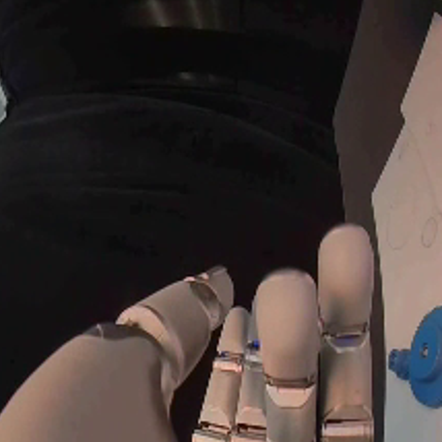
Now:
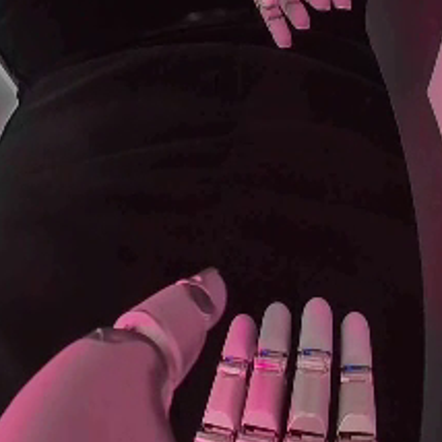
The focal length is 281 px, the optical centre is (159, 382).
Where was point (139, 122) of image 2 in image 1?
[118, 165]
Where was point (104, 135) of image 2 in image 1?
[83, 169]
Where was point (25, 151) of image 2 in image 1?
[5, 166]
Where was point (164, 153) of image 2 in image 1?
[137, 200]
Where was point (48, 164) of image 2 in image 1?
[26, 184]
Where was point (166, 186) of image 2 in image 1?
[135, 232]
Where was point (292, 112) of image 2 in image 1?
[259, 184]
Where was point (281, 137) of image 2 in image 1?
[247, 205]
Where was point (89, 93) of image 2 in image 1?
[75, 125]
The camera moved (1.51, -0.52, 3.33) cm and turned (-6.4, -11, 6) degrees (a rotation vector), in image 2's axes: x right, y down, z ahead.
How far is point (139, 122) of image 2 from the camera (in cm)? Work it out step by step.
Same point in image 1: (118, 165)
Lens distortion: too large to triangulate
Depth by eye ≈ 70.6 cm
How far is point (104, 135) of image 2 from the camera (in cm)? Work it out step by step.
Same point in image 1: (83, 169)
Lens distortion: too large to triangulate
Depth by eye ≈ 75.6 cm
